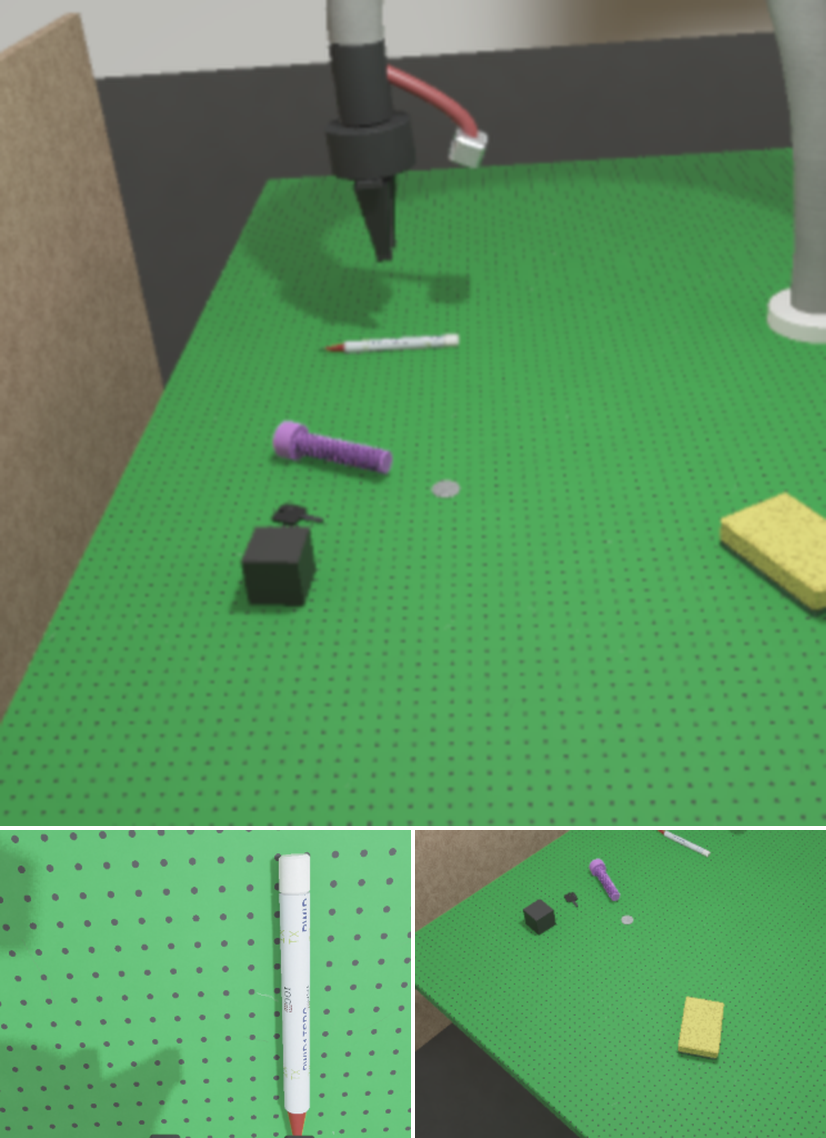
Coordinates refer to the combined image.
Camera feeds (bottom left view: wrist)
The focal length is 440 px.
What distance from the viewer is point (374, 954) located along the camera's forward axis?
0.186 meters

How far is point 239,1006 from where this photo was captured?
195 millimetres

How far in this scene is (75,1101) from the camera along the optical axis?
0.213 meters

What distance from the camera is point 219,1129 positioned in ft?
0.716

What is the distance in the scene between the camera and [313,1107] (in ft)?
0.699

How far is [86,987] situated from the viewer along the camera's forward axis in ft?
0.633

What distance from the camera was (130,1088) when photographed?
8.28 inches
